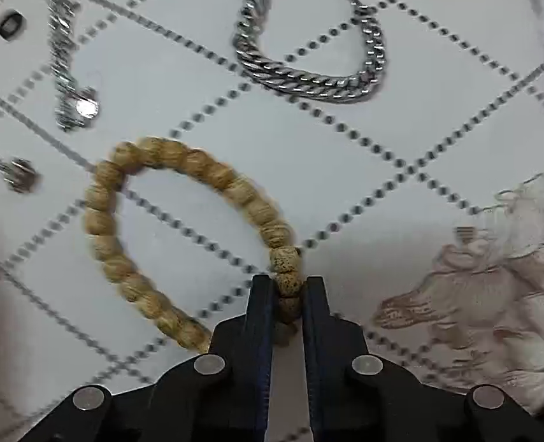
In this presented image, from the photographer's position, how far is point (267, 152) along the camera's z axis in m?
0.137

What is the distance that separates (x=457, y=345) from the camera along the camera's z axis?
137mm

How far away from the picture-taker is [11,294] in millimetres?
139

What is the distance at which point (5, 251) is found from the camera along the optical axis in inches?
5.45

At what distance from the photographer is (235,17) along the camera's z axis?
13.6cm

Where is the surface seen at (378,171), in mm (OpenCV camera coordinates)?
(38, -17, 136)

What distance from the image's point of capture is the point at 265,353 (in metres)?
0.088

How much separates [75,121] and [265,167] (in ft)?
0.256

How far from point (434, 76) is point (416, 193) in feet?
0.154

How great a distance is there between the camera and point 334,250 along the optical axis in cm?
13.7

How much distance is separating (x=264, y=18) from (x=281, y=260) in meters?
0.091

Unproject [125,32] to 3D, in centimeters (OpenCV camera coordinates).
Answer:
(-6.0, -7.4, 13.7)

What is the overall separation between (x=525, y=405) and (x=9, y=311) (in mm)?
231

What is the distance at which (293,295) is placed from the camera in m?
0.131
